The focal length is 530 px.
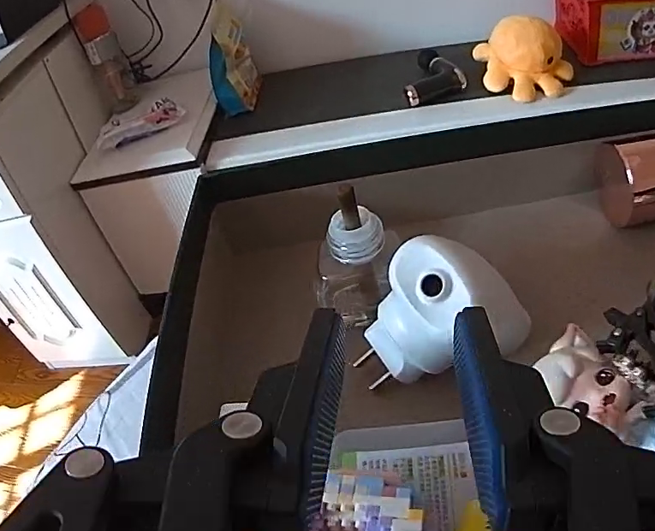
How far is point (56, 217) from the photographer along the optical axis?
93.4 centimetres

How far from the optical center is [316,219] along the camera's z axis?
0.904 feet

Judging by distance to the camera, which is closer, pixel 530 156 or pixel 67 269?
pixel 530 156

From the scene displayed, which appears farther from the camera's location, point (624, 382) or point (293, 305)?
point (293, 305)

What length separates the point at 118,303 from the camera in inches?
44.12

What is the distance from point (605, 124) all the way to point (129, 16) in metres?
1.15

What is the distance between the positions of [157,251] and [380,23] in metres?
0.72

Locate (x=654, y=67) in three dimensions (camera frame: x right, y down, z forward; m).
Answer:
(0.683, -0.401, 0.895)

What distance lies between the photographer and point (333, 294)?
8.83 inches

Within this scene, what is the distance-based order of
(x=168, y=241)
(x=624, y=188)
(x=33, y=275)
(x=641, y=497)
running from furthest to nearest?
1. (x=168, y=241)
2. (x=33, y=275)
3. (x=624, y=188)
4. (x=641, y=497)

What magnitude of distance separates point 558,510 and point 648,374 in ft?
0.33

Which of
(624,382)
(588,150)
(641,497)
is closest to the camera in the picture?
(641,497)

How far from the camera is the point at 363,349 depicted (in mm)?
228

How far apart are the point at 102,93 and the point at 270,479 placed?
121.0 cm

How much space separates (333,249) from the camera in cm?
21.9

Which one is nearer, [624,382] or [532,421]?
[532,421]

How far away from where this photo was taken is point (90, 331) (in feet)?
3.52

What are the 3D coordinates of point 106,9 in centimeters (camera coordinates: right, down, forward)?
(-54.1, -57.5, 106.1)

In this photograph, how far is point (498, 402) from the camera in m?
0.08

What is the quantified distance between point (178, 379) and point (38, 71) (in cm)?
93.7

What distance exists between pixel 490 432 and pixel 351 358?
150 millimetres

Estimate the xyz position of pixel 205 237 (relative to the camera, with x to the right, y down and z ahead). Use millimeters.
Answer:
(-59, -13, 250)

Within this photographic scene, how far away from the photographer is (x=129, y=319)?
115.8 cm
